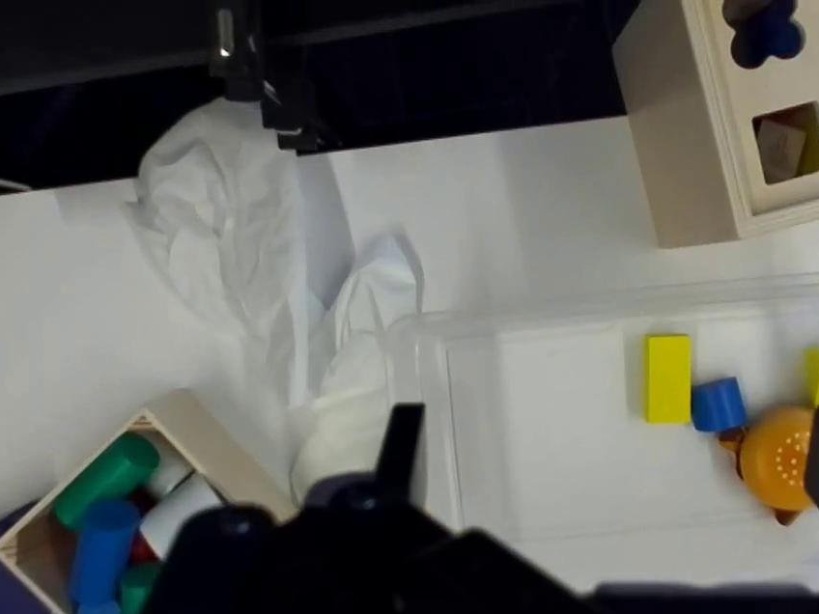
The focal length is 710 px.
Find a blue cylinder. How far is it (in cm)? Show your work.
Location: (719, 404)
Edge pixels: (711, 381), (723, 433)
Size in pixels = sqrt((723 - 711)^2 + (433 - 381)^2) = 53 px
Real size: about 3.6 cm
Distance = focal length * real size / size in pixels = 710 * 3.6 / 53 = 48.2 cm
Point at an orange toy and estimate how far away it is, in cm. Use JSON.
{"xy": [771, 460], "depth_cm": 46.7}
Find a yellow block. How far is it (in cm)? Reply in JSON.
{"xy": [668, 378], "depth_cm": 48.1}
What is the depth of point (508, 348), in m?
0.49
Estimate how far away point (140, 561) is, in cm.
42.8
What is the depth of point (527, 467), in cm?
50.2
